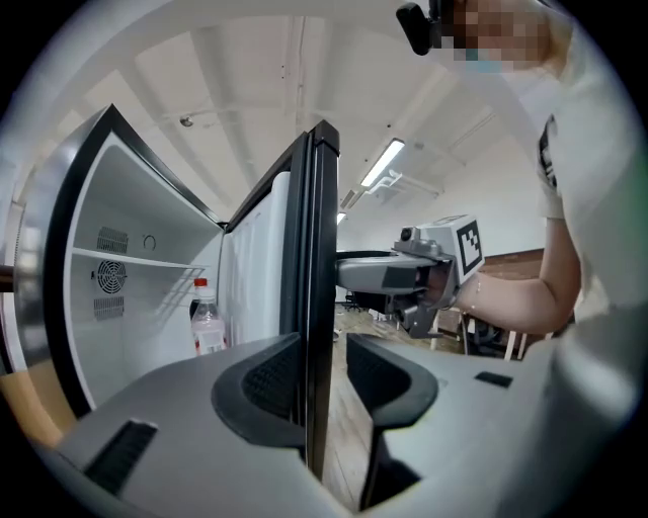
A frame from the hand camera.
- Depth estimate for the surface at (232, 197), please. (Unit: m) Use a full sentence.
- The camera is separated from the surface at (232, 197) by 5.03 metres.
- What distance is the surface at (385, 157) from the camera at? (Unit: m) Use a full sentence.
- In camera coordinates, the surface at (385, 157) has a depth of 2.08 metres.
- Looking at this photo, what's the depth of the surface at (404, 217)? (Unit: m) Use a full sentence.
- The estimated depth of the surface at (404, 217) from the camera is 3.94 metres.
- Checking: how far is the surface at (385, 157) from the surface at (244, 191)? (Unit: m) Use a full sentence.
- The real-world distance between the surface at (385, 157) and the surface at (244, 191) is approximately 4.55 metres.
